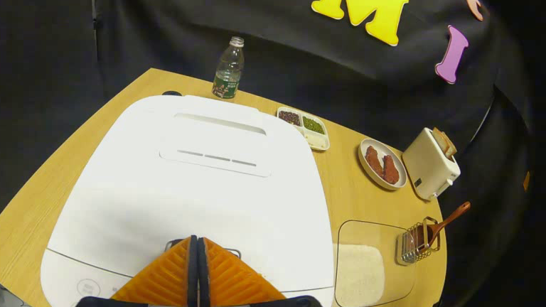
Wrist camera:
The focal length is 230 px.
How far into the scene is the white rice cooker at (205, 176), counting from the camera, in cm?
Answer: 19.4 cm
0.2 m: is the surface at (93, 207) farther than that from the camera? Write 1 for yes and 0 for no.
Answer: 0
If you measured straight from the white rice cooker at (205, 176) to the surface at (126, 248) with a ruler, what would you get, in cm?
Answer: 9.8 cm
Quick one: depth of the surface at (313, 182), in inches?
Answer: 9.1 in
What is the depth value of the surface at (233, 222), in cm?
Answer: 17.2 cm
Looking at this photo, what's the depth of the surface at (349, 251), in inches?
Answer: 15.0 in
